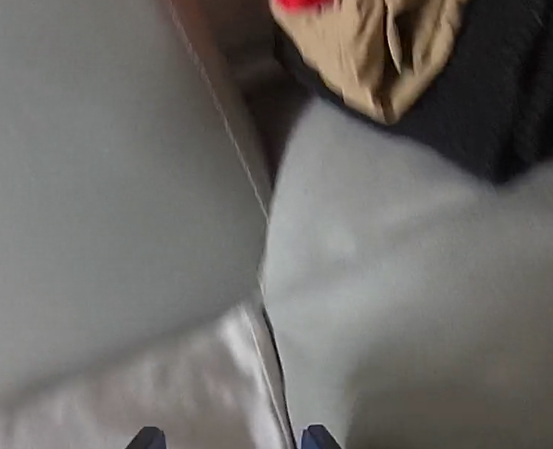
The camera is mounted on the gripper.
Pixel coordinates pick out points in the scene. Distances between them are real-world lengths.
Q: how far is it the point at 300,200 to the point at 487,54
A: 12cm.
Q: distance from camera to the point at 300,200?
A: 27cm.
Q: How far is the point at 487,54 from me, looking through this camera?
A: 18cm.
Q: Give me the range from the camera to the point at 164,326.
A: 29cm.
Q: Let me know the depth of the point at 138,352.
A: 28cm.
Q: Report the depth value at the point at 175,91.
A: 29cm.
